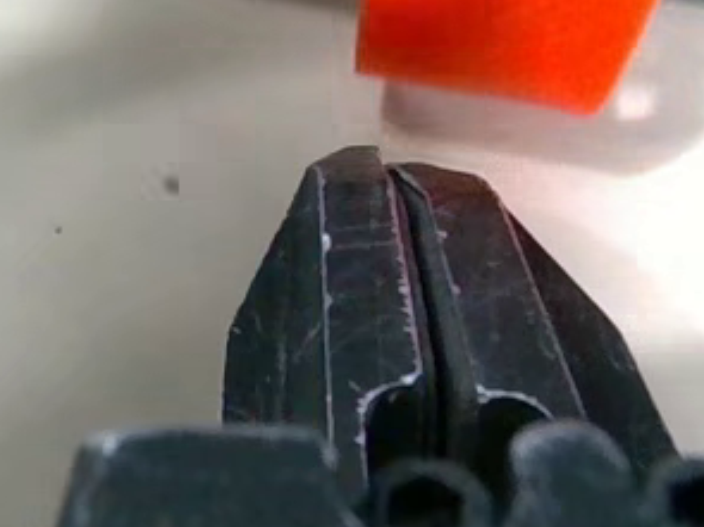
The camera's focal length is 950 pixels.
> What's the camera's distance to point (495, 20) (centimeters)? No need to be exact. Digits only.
9
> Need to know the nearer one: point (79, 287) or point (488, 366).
point (488, 366)
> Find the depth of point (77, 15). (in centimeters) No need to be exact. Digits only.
12
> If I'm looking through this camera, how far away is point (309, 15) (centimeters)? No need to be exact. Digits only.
12
